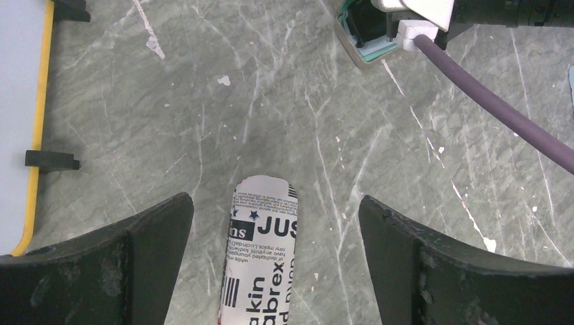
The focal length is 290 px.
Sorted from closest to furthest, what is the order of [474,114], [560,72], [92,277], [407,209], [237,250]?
1. [92,277]
2. [237,250]
3. [407,209]
4. [474,114]
5. [560,72]

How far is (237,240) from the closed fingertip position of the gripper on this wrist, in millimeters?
118

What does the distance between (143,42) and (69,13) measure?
0.066m

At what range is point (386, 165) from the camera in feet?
1.074

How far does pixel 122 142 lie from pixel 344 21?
0.267 metres

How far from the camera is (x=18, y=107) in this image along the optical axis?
23.6 centimetres

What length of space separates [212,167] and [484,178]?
0.317m

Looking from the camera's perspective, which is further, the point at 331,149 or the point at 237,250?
the point at 331,149

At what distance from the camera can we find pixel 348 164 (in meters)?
0.319

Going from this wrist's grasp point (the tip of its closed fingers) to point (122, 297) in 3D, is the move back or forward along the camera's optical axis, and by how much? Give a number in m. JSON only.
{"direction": "back", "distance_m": 0.063}

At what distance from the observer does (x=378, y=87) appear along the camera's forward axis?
0.340m

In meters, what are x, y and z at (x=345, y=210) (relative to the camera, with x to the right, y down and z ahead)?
(0.063, 0.049, 0.311)

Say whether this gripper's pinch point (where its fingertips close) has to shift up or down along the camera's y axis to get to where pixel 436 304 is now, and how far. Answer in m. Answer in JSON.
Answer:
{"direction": "down", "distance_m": 0.018}

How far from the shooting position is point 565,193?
0.367 meters

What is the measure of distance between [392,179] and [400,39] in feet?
0.578

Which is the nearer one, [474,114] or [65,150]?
[65,150]

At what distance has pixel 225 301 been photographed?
0.805 ft

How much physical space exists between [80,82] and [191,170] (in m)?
0.136

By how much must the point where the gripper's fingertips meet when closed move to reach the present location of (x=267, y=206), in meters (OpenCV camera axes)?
(-0.011, 0.020, 0.112)

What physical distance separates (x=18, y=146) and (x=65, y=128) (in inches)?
1.73

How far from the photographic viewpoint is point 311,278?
0.295 m

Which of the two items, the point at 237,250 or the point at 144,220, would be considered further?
the point at 237,250

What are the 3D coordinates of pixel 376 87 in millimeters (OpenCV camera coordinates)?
(104, -89, 339)

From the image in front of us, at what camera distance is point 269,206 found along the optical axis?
262 millimetres

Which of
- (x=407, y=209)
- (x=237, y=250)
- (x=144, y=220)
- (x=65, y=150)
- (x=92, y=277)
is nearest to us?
(x=92, y=277)

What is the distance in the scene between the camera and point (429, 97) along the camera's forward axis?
351 mm

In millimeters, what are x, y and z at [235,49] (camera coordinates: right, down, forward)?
(-54, -124, 315)
